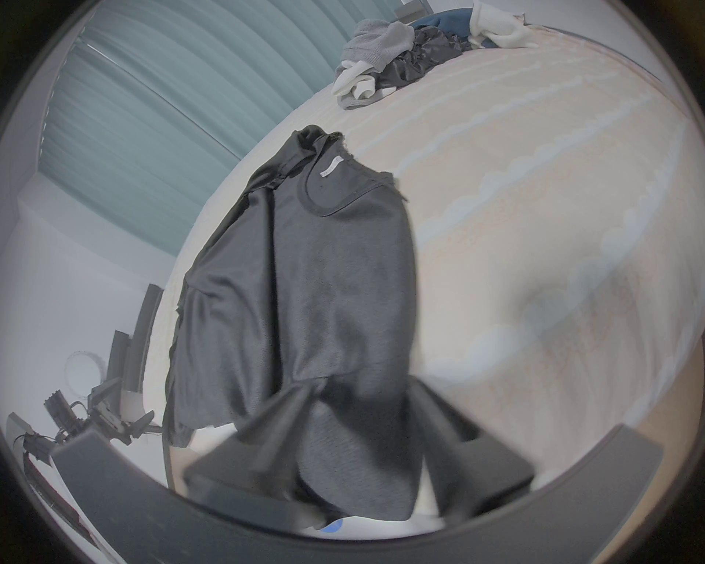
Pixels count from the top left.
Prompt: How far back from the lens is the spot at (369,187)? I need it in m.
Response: I'd say 0.144 m.

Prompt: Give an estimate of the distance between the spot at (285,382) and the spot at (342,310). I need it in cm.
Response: It's about 6.7 cm.

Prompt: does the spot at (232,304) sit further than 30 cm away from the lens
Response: No.

